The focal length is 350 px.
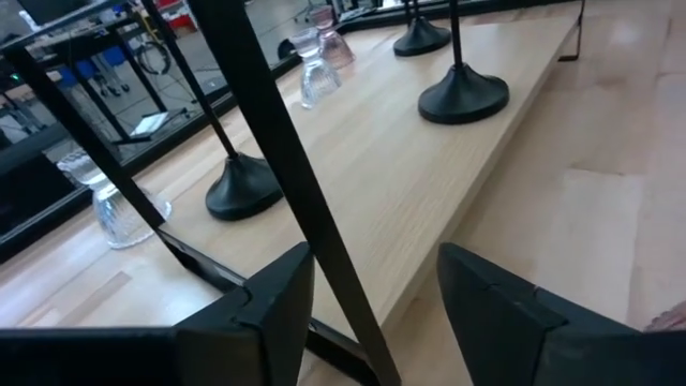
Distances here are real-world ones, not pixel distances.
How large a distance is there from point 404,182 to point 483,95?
0.10 metres

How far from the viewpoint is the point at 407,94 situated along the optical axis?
31.6cm

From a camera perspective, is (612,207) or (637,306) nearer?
(637,306)

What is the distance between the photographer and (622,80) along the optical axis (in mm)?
318

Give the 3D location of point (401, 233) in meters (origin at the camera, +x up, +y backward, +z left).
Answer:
(-0.020, -0.187, -0.030)

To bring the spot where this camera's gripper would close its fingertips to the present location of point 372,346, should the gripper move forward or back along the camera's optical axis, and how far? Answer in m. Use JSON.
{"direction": "forward", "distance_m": 0.026}

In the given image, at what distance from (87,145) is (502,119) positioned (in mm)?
272

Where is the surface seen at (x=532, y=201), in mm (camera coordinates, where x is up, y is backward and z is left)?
(-4, -239, -129)

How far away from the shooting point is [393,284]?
0.16 meters

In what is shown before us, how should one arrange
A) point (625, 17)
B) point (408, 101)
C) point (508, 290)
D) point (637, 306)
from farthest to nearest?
point (625, 17), point (408, 101), point (637, 306), point (508, 290)

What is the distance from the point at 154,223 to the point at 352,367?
0.18 meters

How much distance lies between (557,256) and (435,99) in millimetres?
140

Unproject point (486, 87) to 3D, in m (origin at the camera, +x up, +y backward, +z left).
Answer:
(0.081, -0.258, -0.105)

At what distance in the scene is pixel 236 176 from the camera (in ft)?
0.81

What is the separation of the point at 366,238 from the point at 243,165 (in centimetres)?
11.2

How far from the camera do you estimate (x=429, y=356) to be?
17.9 cm

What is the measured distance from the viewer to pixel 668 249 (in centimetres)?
18.6

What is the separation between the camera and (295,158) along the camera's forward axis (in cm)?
9.0

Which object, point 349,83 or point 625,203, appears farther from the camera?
point 349,83

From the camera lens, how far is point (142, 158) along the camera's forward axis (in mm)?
488

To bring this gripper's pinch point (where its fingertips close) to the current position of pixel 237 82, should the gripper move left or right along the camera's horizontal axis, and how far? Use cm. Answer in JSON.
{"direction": "left", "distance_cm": 3.5}

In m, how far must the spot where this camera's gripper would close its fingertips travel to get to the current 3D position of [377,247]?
0.08

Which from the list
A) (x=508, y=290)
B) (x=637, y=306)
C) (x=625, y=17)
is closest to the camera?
(x=508, y=290)

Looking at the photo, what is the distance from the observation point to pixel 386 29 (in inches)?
27.06

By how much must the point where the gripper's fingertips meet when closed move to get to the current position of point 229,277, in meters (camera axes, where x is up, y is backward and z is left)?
(-0.030, -0.098, 0.080)

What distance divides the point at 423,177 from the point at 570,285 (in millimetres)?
100

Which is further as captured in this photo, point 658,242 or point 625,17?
point 625,17
